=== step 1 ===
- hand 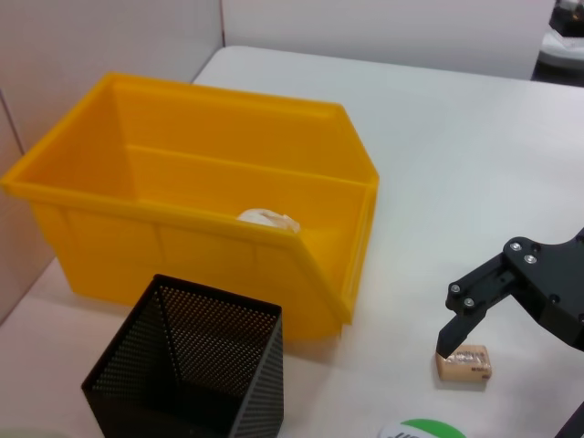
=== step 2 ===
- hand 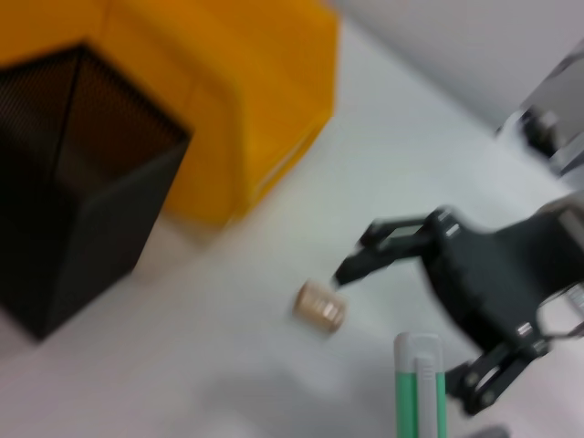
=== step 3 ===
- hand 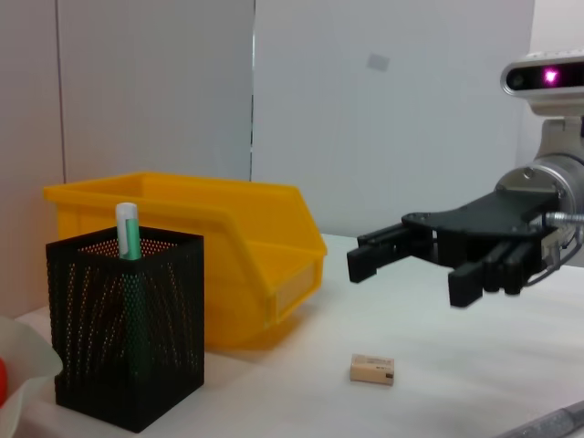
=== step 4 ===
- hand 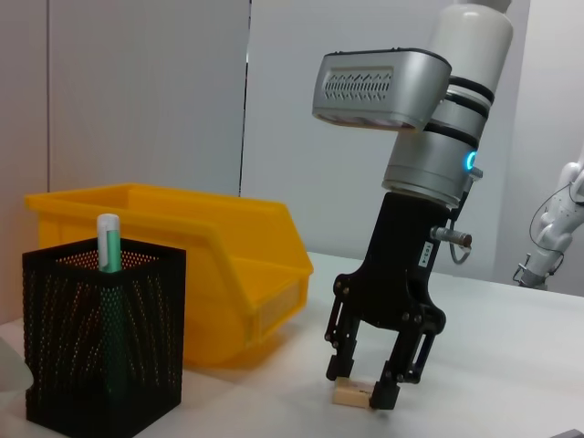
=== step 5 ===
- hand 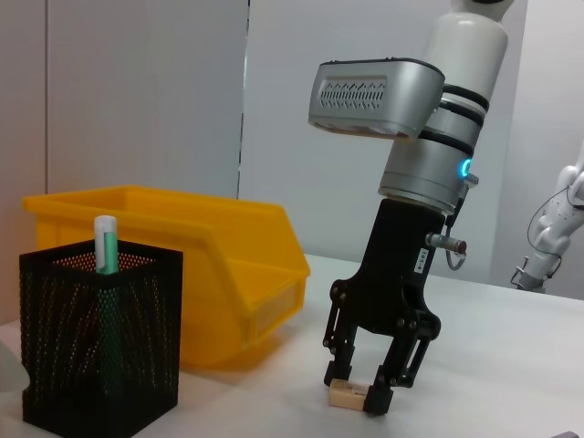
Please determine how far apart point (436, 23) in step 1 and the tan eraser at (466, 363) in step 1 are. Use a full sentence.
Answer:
Between point (436, 23) in step 1 and the tan eraser at (466, 363) in step 1, the distance is 470 mm.
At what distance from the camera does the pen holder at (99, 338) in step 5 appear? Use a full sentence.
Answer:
The depth of the pen holder at (99, 338) in step 5 is 322 mm.
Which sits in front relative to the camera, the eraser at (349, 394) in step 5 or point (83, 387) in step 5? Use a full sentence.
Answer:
In the comparison between the eraser at (349, 394) in step 5 and point (83, 387) in step 5, the closer to the camera is point (83, 387) in step 5.
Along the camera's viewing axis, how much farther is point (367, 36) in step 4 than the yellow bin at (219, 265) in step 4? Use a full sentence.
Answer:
Point (367, 36) in step 4 is farther from the camera than the yellow bin at (219, 265) in step 4 by 399 mm.
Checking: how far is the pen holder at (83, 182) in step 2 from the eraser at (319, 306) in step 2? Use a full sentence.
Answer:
The 3D distance between the pen holder at (83, 182) in step 2 and the eraser at (319, 306) in step 2 comes to 167 mm.
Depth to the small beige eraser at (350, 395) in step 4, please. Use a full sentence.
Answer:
The small beige eraser at (350, 395) in step 4 has a depth from the camera of 401 mm.
